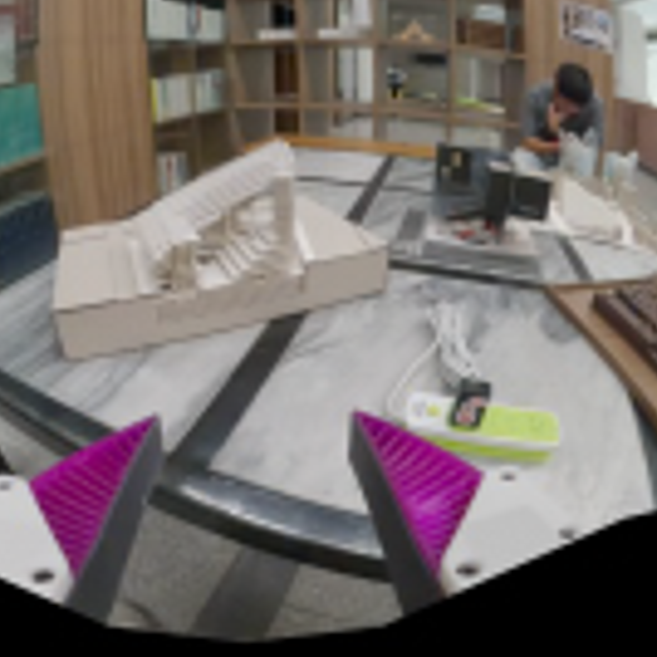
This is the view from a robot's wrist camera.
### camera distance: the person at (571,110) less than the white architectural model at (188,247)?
No

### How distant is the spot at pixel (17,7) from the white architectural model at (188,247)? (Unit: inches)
61.8

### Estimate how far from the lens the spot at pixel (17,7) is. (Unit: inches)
38.6

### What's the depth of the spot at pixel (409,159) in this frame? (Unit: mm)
1796

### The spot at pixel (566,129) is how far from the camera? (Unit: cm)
166.4

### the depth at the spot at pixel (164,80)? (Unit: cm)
208.2

